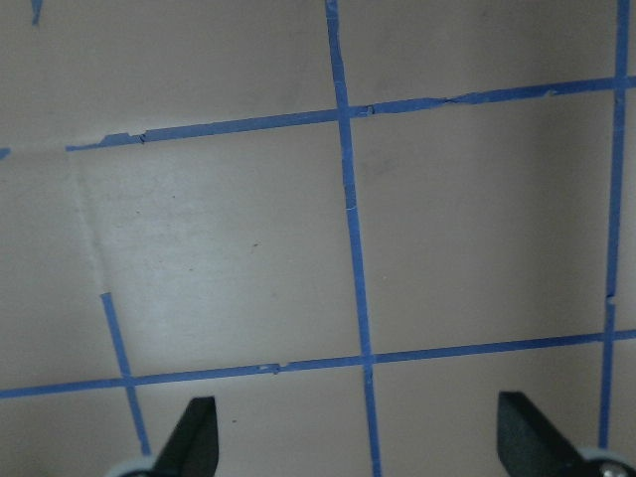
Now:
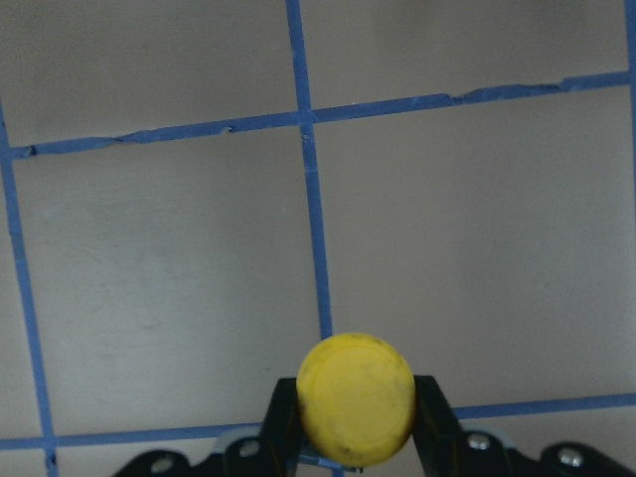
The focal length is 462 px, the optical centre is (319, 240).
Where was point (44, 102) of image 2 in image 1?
[386, 66]
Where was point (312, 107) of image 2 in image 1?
[627, 75]
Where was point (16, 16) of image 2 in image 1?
out of view
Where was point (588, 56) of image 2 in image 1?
out of view
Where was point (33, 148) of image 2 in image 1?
[371, 107]
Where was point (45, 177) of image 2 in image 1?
[379, 134]
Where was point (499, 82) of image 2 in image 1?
out of view
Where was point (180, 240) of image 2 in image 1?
[494, 190]
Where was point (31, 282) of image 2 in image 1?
[357, 227]
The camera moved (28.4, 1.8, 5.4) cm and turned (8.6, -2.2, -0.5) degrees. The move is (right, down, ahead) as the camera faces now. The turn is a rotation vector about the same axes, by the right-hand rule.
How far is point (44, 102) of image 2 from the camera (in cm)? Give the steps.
In image 1: (386, 66)
Lens distortion: small
Without the rotation = (386, 66) rotated by (-8.6, 2.2, 0.5) degrees = (402, 141)
Shift in x = 402 - 44 = 358 px
Pixels from centre = 402 - 319 = 83 px
Depth = (focal length * move right - pixels from centre * move ahead) / shift = (462 * 28.4 - 83 * 5.4) / 358 = (13120.8 - 448.2) / 358 = 12672.6 / 358 = 35.4 cm
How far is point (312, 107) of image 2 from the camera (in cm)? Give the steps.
In image 1: (627, 75)
Lens distortion: small
Without the rotation = (627, 75) rotated by (-8.6, 2.2, 0.5) degrees = (641, 149)
Shift in x = 641 - 312 = 329 px
Pixels from centre = 641 - 319 = 322 px
Depth = (focal length * move right - pixels from centre * move ahead) / shift = (462 * 28.4 - 322 * 5.4) / 329 = (13120.8 - 1738.8) / 329 = 11382 / 329 = 34.6 cm
